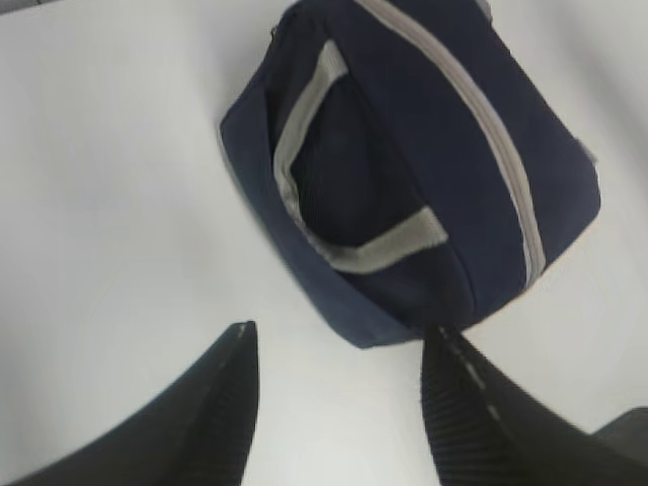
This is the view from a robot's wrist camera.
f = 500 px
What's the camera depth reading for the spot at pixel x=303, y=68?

About 29.1 centimeters

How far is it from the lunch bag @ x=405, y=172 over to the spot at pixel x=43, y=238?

About 33.5 centimeters

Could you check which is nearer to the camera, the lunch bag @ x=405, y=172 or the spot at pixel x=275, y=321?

The lunch bag @ x=405, y=172

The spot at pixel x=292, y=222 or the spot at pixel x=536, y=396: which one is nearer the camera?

The spot at pixel x=292, y=222

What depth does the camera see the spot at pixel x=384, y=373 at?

About 45.9 centimeters

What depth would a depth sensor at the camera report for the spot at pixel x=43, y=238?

About 43.1 centimeters

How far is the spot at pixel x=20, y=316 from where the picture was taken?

About 41.6 centimeters

